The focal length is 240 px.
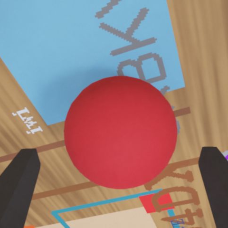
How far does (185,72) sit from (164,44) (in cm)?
1.5

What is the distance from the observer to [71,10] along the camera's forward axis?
8.3cm

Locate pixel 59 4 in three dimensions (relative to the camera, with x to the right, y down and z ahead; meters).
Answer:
(-0.018, -0.036, 0.081)

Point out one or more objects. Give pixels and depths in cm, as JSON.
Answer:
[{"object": "ball", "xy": [120, 132], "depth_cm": 6.8}]

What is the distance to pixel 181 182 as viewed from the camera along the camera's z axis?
0.14 meters

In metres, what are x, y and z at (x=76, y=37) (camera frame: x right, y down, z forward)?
(-0.013, -0.027, 0.088)

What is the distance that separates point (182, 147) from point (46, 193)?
3.29 inches

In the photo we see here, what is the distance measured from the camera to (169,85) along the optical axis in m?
0.10

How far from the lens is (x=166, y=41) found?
0.09 meters

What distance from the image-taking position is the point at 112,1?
0.08 meters

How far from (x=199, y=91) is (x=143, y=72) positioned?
25 millimetres

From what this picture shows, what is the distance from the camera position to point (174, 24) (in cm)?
8.4

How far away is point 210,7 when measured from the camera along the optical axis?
0.08 metres

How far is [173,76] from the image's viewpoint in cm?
9.6
